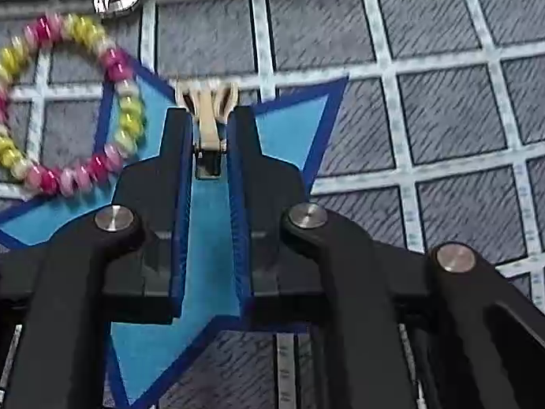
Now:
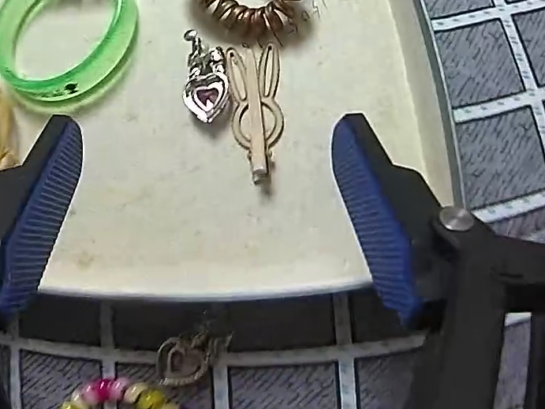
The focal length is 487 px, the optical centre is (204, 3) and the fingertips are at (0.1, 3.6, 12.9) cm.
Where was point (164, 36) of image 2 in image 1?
out of view
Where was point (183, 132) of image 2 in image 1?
out of view
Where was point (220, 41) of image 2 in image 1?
out of view
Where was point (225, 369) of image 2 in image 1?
[153, 5]
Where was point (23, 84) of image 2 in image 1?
out of view
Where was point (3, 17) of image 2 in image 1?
out of view
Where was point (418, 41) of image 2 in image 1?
out of view
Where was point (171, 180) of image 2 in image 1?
out of view
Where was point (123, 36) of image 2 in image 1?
out of view
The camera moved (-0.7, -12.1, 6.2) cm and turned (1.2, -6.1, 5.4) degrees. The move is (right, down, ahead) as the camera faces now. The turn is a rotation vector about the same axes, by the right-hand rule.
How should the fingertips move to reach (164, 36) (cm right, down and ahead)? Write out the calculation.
In image 1: out of view, so can't triangulate
Estimated depth ≈ 21.3 cm
Right of the camera = (x − centre x) × depth ÷ focal length = (164 − 204) × 21.3 ÷ 487 = -1.7 cm
Down from the camera = (y − centre y) × depth ÷ focal length = (36 − 3) × 21.3 ÷ 487 = 1.4 cm
From the fingertips = (right, down, depth) − fingertips = (-1.7, 1.4, 21.3) − (0.1, 3.6, 12.9) = (-1.8, -2.2, 8.4) cm
Between the fingers? no
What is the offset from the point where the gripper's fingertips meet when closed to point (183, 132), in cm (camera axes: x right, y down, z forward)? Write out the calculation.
In image 1: out of view, so can't triangulate
Estimated depth ≈ 18.6 cm
Right of the camera ≈ -0.8 cm
Down from the camera ≈ 5.1 cm
From the fingertips = (right, down, depth) − fingertips = (-0.8, 5.1, 18.6) − (0.1, 3.6, 12.9) = (-0.9, 1.5, 5.7) cm
Between the fingers? no
